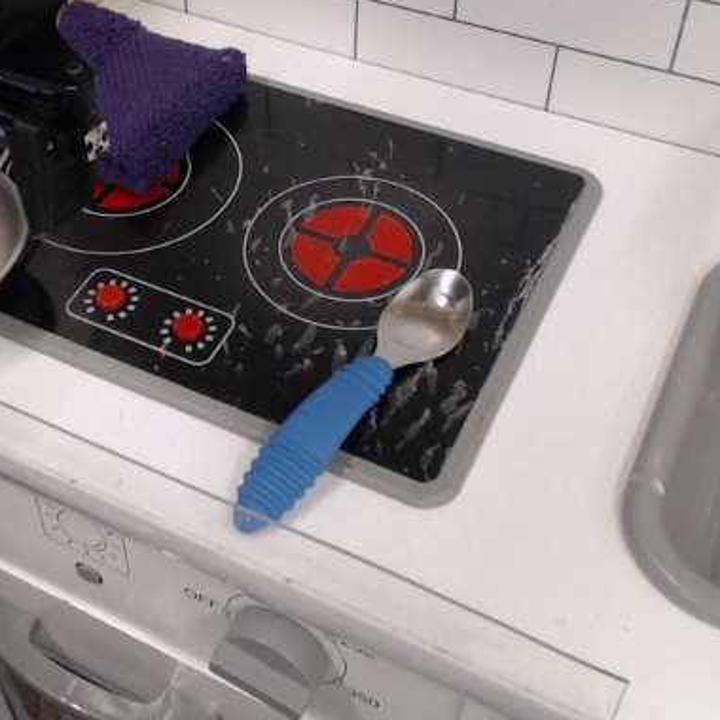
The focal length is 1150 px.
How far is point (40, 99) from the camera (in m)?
0.35
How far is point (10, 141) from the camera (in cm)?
35.8
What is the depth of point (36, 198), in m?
0.37
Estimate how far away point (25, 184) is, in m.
0.37
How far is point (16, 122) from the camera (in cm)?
35.3
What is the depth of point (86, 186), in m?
0.39
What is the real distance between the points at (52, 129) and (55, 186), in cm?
3.1
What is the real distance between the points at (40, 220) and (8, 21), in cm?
6.5
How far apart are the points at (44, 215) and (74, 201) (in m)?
0.02
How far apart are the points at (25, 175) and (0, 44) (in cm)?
4.1
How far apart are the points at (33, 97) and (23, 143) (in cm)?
1.4
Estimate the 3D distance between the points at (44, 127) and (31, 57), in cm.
2.2
